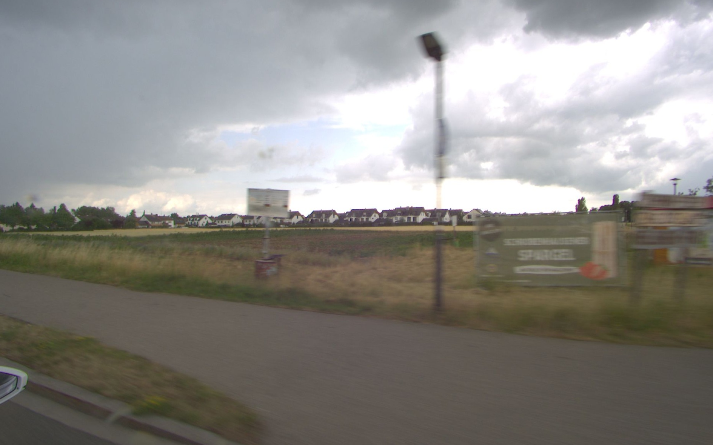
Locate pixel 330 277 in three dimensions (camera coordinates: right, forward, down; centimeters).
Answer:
(-86, 1199, 171)

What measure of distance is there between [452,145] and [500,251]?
15.2ft

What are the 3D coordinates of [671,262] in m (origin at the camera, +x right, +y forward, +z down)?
(10.77, 12.68, 1.31)

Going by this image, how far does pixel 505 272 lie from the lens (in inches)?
377

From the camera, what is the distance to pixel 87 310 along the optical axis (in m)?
6.83

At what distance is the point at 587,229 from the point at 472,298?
3.97 m

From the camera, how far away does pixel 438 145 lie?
18.1 feet

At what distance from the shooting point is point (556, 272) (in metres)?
9.34

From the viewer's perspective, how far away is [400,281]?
11697 millimetres

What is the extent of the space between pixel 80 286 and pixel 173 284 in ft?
9.18

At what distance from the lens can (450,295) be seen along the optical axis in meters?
8.27

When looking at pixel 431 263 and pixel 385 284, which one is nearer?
pixel 385 284

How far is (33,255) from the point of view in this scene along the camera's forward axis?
16243 millimetres

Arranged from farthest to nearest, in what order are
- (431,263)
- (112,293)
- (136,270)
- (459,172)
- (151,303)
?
(431,263) → (136,270) → (112,293) → (151,303) → (459,172)

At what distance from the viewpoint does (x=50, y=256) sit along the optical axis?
14957 millimetres

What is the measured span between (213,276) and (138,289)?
188 centimetres

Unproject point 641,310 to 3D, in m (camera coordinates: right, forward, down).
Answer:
(4.08, 5.30, 1.22)

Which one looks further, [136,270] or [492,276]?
[136,270]

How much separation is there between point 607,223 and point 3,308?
1309 cm

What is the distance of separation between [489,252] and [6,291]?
39.6 ft

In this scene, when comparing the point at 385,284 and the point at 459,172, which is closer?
the point at 459,172

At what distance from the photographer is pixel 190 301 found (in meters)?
7.74

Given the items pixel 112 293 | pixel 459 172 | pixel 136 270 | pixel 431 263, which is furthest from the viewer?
pixel 431 263
